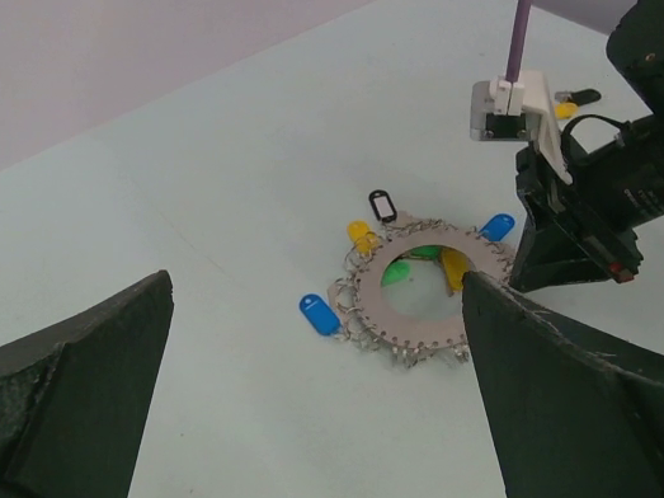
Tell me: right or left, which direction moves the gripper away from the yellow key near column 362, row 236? left
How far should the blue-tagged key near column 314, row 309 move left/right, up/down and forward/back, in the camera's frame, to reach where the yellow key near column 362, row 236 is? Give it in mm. 49 mm right / 65 mm up / 55 mm forward
